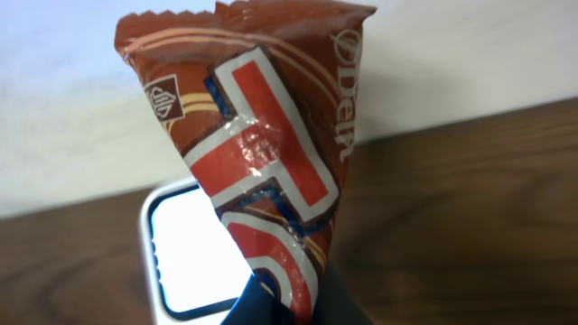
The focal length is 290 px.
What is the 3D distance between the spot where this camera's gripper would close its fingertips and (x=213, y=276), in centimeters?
10.3

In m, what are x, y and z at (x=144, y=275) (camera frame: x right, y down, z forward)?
(-0.131, 0.107, 0.271)

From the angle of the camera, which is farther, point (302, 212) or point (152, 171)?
point (152, 171)

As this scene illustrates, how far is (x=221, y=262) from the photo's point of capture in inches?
7.15

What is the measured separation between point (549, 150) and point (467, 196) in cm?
7.7

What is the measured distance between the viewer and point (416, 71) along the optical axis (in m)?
0.293

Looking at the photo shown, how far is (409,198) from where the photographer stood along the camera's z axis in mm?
244

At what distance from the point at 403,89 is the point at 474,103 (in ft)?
0.208

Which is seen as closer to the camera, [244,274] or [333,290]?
[333,290]

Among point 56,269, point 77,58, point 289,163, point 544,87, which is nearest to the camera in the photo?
point 289,163

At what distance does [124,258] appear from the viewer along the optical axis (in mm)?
287

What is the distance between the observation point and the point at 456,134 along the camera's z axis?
261 millimetres

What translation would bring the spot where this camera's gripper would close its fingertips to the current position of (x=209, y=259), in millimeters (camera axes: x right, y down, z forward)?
(-47, 27, 88)

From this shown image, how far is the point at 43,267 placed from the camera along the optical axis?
30.7 cm

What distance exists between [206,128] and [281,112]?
0.054ft

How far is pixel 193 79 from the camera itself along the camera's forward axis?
0.062m

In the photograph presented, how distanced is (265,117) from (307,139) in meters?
0.010

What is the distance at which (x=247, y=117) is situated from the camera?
0.202 ft

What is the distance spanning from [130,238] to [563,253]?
1.184 feet

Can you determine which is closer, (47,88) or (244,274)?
(244,274)

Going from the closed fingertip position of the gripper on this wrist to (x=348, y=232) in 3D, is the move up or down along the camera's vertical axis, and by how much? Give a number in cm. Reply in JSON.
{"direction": "down", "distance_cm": 2.4}

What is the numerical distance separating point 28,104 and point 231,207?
1.497 feet

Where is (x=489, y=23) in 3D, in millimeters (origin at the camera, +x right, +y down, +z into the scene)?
(202, -137, 289)

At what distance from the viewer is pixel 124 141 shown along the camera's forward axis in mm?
332

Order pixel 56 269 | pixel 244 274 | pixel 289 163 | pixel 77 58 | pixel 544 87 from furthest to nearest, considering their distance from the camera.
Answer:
pixel 77 58
pixel 56 269
pixel 544 87
pixel 244 274
pixel 289 163

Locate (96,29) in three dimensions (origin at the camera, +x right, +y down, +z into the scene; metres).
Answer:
(-0.244, -0.170, 0.373)

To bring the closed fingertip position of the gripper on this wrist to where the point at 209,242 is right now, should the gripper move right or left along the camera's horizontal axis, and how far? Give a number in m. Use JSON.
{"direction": "left", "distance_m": 0.049}
